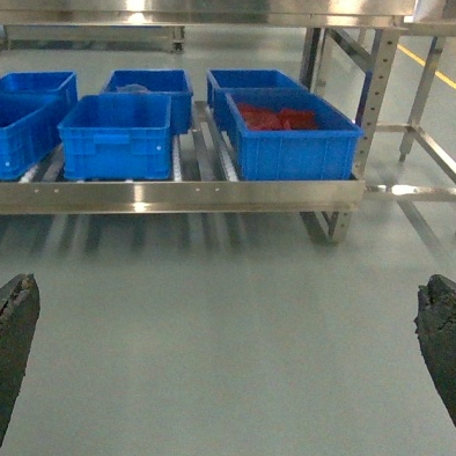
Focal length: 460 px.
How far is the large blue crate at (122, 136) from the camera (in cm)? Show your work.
Actual span ≈ 31.0 cm
Endpoints: (62, 137), (170, 136)
Span in pixels = √((170 − 62)² + (137 − 136)²) = 108 px
Depth = focal length × actual span / span in pixels = 460 × 31.0 / 108 = 132.0 cm
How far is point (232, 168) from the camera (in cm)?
149.0
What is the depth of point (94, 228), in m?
1.74
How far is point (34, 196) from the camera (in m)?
1.32
